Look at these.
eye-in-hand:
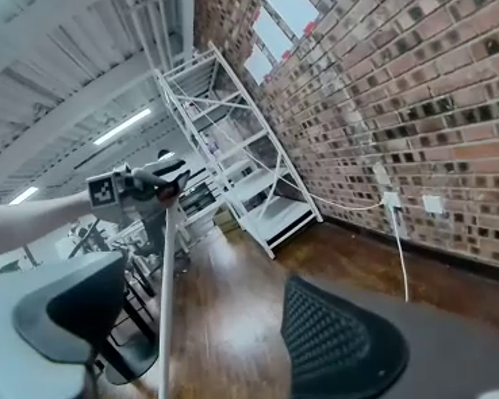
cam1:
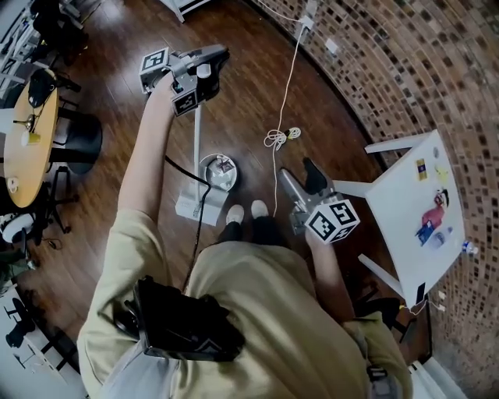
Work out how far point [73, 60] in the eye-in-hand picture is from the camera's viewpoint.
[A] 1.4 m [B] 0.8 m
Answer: [A]
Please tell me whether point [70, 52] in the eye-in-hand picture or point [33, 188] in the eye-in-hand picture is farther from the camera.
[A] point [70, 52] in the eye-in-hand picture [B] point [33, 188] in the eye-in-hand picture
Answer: [B]
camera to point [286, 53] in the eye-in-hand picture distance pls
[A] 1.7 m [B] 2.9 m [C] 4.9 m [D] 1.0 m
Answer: [D]
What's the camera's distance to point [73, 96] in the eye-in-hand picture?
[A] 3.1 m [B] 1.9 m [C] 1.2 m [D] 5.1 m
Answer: [B]
